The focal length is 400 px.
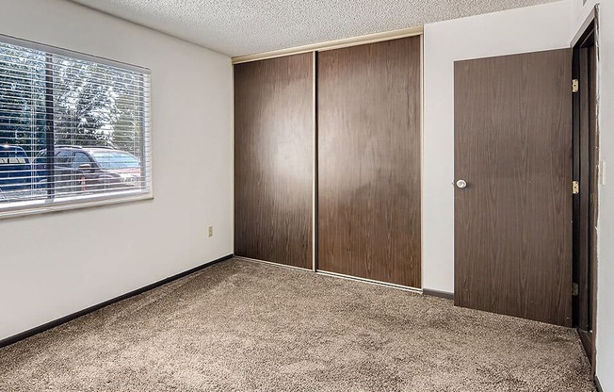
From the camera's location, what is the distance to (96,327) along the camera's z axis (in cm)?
284

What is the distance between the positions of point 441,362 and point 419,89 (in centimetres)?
223

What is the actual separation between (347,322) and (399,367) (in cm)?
68

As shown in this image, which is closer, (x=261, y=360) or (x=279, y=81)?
(x=261, y=360)

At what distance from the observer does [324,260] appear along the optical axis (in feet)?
13.7

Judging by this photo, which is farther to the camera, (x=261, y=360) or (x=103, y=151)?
(x=103, y=151)

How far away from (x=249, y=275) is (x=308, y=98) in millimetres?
1911

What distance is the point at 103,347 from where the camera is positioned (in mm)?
2549

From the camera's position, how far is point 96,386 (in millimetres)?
2105

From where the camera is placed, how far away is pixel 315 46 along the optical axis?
4.00 meters

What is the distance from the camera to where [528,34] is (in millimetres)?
3002

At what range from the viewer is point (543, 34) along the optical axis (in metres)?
2.95

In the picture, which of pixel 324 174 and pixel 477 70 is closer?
pixel 477 70

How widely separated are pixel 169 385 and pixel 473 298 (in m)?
2.31

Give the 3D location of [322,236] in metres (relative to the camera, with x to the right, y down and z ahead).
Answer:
(0.16, 0.43, 4.16)

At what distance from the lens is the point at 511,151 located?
298 cm

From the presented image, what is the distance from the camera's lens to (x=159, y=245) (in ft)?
12.3

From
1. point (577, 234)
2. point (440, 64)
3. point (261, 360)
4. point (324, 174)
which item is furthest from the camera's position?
point (324, 174)

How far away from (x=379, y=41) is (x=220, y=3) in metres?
1.51

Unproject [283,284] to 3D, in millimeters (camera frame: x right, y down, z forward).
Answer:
(-220, 840, 3822)

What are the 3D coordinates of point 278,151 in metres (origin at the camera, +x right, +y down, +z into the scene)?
(-0.31, -0.49, 4.37)

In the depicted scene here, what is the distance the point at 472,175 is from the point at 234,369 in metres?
2.22

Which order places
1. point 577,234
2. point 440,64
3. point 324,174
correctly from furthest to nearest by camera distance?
point 324,174 > point 440,64 > point 577,234
